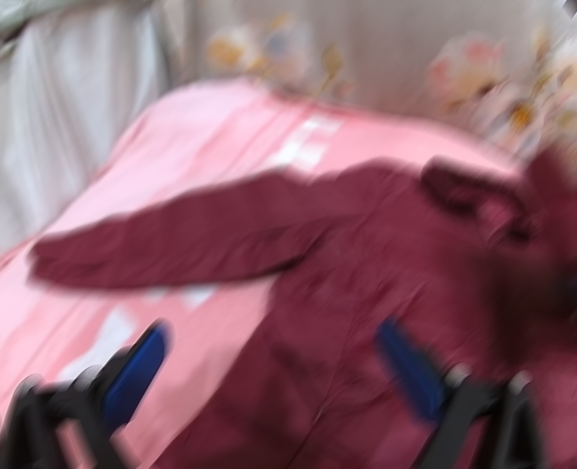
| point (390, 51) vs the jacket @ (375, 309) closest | The jacket @ (375, 309) |
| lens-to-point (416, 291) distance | 9.0 inches |
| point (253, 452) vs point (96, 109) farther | Point (96, 109) |
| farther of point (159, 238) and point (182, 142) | Point (182, 142) |
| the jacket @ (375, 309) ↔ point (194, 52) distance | 28.3 inches |
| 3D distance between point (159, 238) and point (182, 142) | 10.8 inches |
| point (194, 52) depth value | 20.8 inches |
